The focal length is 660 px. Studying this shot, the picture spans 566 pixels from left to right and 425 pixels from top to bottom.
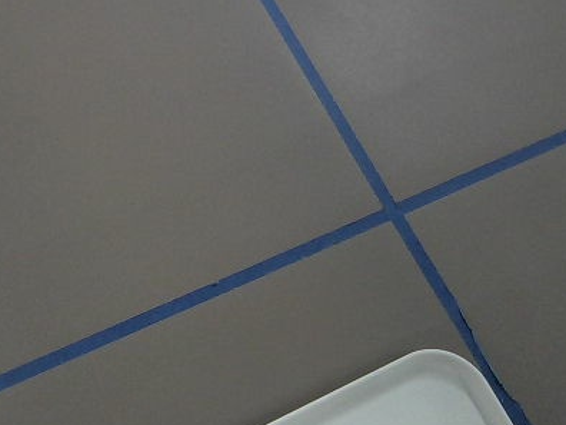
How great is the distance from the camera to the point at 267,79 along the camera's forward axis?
51.3cm

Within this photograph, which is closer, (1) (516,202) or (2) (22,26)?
(1) (516,202)

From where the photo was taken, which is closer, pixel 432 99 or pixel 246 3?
pixel 432 99

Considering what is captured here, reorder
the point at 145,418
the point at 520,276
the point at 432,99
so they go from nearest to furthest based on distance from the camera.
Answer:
the point at 145,418
the point at 520,276
the point at 432,99

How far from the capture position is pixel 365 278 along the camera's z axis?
0.445 metres

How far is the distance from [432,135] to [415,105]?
0.028m

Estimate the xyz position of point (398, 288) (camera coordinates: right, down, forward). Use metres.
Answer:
(0.076, 0.050, 0.442)

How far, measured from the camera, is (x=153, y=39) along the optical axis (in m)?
0.528

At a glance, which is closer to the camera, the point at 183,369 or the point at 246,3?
the point at 183,369

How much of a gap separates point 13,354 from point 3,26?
0.271 meters

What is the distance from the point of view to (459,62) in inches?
20.58

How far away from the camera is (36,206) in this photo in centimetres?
46.4

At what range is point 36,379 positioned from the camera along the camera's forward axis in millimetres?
412

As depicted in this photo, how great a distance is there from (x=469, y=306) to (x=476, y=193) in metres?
0.084

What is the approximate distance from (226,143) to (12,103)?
16.8 cm

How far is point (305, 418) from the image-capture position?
40.1cm

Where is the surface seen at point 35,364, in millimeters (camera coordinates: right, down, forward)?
(-157, 96, 416)

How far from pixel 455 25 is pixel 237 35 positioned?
6.89 inches

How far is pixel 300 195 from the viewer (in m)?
0.470

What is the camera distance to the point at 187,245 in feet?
1.485

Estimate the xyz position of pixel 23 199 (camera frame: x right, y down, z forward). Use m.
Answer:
(-0.183, -0.009, 0.466)

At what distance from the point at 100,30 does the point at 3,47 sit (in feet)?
0.254

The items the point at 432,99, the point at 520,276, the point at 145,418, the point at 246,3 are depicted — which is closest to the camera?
the point at 145,418
